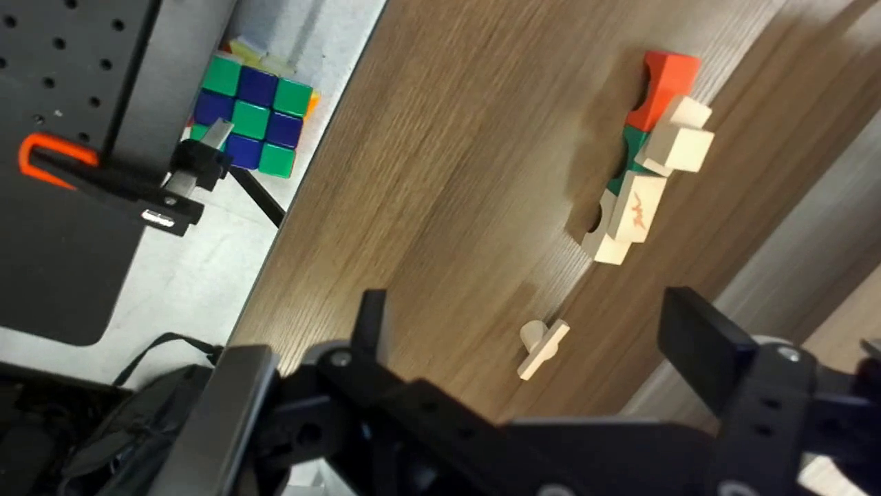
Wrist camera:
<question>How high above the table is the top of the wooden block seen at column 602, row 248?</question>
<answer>About 3.3 cm</answer>
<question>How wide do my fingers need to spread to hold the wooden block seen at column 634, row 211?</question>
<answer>About 3.5 cm</answer>
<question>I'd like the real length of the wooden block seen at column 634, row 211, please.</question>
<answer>About 5.9 cm</answer>
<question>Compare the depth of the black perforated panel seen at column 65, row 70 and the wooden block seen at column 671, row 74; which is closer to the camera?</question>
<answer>The black perforated panel</answer>
